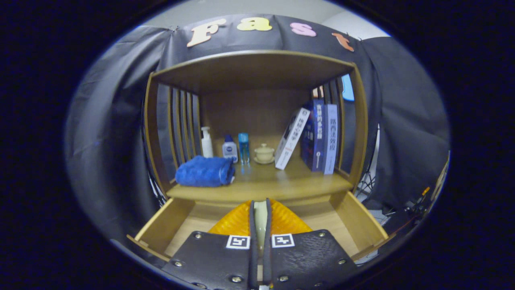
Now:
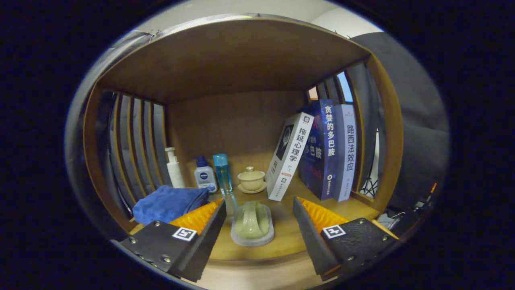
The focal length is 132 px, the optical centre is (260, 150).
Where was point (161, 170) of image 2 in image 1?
[196, 144]
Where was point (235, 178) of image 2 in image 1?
[253, 151]
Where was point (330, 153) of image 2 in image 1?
[318, 137]
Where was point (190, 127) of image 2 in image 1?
[219, 113]
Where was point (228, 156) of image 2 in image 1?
[249, 135]
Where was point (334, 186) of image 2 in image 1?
[321, 162]
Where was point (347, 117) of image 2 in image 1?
[331, 113]
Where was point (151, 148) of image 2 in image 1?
[190, 127]
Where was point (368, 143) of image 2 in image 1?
[367, 138]
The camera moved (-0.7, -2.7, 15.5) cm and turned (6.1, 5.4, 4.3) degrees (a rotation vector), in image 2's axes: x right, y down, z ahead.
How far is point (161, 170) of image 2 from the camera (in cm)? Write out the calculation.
Same point in image 1: (196, 144)
Lens distortion: too large to triangulate
Estimated depth ≈ 33.1 cm
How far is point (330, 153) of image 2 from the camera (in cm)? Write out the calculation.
Same point in image 1: (318, 137)
Lens distortion: too large to triangulate
Estimated depth ≈ 26.1 cm
